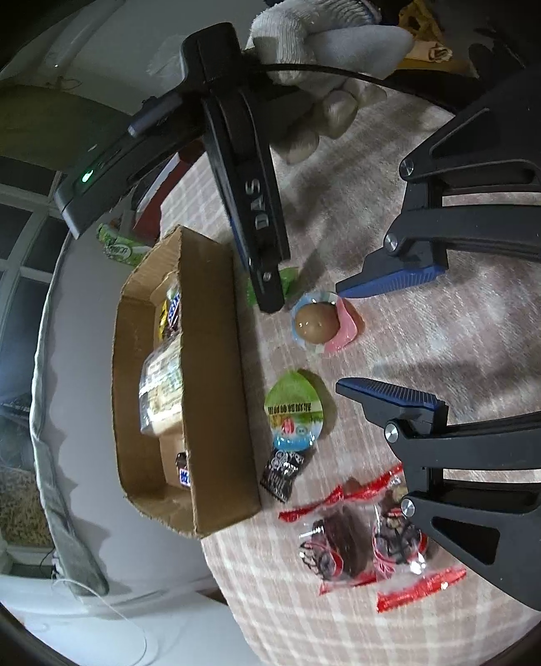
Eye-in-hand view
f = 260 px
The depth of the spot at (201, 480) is fourteen centimetres.
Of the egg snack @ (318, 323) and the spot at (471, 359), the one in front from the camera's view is the spot at (471, 359).
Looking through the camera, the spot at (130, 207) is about ninety-five centimetres away.
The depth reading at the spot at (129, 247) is seventy-seven centimetres.
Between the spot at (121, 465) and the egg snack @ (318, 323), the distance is twenty-seven centimetres.
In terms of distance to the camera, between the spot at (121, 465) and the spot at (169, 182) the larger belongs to the spot at (169, 182).
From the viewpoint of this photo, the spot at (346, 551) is ten centimetres away.
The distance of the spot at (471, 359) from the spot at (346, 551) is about thirteen centimetres.
